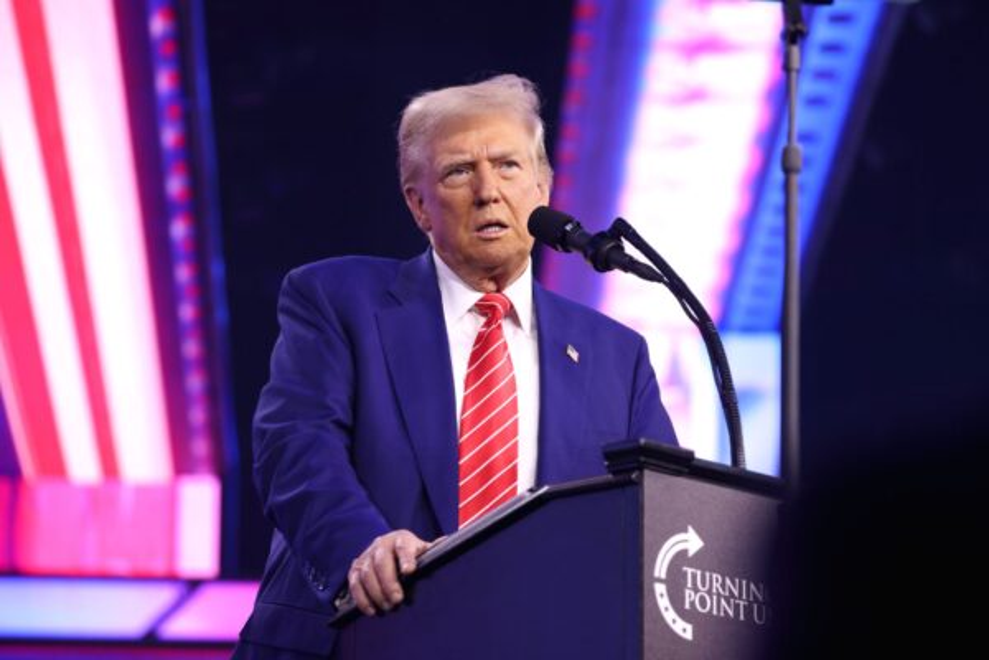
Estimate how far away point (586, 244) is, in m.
8.61
